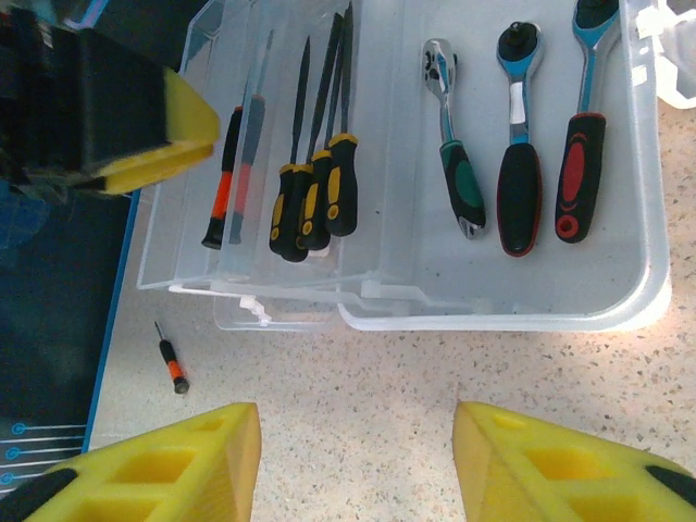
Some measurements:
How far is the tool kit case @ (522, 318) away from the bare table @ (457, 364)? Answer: 101 millimetres.
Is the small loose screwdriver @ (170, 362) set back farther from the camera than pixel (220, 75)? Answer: Yes.
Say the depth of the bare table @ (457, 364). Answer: 258 millimetres.
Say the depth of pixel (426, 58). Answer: 304 millimetres.
